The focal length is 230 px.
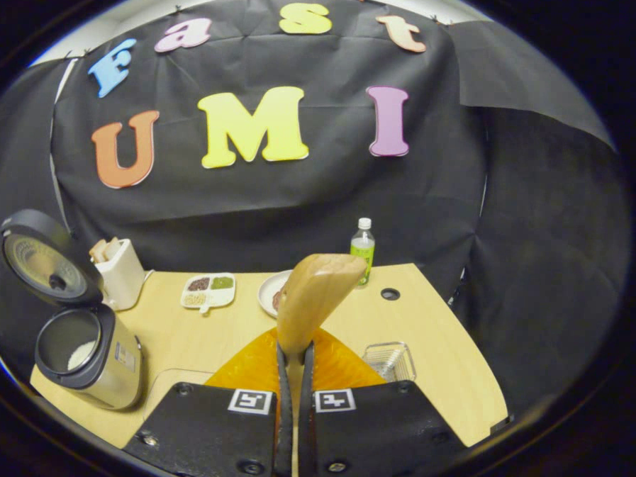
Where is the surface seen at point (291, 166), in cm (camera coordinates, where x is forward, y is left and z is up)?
(71.1, 8.2, 26.7)

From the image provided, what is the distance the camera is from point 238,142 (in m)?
0.64

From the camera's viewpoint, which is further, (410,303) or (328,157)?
(328,157)

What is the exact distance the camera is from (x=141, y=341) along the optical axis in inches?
14.44

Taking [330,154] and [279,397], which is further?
[330,154]

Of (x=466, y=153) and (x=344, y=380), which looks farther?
(x=466, y=153)

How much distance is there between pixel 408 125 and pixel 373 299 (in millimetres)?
690

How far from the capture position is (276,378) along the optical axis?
7.9 centimetres

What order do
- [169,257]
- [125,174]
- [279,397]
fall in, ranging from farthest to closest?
1. [169,257]
2. [125,174]
3. [279,397]

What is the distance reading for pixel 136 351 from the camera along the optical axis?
28.2cm

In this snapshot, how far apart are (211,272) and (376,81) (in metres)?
1.03

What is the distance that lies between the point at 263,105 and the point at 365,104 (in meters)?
0.35

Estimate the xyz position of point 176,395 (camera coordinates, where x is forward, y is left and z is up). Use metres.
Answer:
(0.050, 0.049, -0.066)

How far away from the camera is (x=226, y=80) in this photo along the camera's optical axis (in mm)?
534

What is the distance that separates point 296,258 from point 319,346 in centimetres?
72.7

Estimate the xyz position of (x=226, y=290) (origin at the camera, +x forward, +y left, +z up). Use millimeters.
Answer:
(586, 253, -167)

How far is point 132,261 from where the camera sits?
0.53m

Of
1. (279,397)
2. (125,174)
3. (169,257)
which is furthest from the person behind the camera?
(169,257)

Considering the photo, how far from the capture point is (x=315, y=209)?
2.542 feet

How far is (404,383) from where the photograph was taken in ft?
0.21

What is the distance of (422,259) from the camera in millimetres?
919

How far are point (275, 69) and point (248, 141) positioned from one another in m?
0.32

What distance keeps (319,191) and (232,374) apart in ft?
2.34
